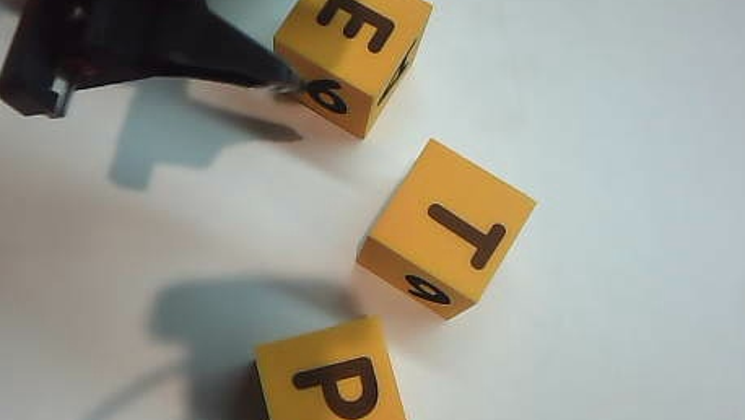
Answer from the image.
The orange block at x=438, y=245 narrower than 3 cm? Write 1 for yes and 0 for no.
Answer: 0
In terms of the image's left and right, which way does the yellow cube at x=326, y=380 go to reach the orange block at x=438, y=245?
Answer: right
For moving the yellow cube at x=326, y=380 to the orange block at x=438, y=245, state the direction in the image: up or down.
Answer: up
